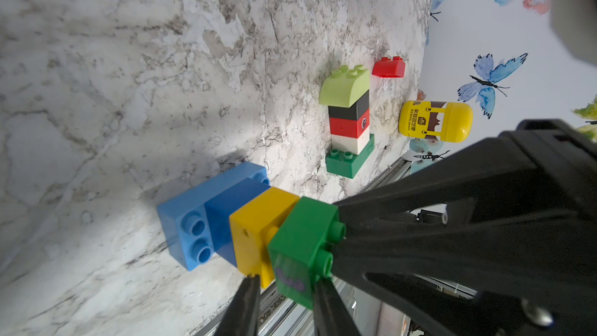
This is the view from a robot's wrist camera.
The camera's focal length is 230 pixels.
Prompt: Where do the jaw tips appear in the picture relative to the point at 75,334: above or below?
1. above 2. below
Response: 1

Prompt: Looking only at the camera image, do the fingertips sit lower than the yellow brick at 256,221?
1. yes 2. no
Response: 1

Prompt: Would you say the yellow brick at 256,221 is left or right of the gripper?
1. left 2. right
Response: 1

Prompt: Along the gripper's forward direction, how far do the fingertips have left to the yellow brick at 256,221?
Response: 0.016 meters

